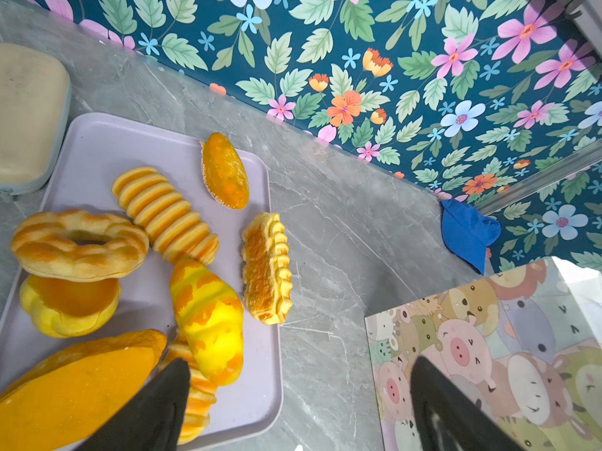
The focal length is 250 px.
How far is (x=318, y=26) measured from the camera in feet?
1.414

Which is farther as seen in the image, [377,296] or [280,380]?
[377,296]

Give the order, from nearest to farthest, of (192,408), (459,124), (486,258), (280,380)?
(192,408)
(280,380)
(459,124)
(486,258)

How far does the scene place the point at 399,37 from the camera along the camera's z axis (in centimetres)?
44.2

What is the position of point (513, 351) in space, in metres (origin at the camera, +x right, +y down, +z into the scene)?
(0.198, 0.110, 0.232)

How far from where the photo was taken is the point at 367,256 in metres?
0.497

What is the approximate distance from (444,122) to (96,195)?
66.7 cm

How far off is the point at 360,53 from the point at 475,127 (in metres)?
0.335

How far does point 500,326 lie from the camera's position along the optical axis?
0.801ft

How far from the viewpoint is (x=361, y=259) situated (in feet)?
1.590

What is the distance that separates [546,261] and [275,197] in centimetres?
35.7

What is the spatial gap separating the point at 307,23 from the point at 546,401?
0.542 m

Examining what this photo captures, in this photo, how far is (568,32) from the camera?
1.419ft

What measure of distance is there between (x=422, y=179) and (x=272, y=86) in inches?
19.06

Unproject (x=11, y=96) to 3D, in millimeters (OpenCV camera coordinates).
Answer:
(-313, -132, 276)

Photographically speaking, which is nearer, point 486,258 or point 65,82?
point 65,82

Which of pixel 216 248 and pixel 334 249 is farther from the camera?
pixel 334 249

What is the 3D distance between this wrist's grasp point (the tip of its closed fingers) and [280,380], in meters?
0.257

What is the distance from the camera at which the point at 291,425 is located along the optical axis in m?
0.309

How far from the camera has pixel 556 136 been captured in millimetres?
605

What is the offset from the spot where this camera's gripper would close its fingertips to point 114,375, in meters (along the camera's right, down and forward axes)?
(-0.157, 0.067, 0.118)

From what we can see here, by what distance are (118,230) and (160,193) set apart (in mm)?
61

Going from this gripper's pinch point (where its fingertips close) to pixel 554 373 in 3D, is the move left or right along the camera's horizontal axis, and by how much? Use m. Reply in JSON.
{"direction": "right", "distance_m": 0.211}

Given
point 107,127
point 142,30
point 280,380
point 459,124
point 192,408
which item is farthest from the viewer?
point 459,124

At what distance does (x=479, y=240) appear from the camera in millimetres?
661

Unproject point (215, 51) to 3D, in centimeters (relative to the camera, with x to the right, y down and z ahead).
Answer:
(-15.5, -29.5, 46.1)

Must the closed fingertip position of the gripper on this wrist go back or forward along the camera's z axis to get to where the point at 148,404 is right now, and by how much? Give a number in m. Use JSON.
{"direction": "back", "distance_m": 0.024}
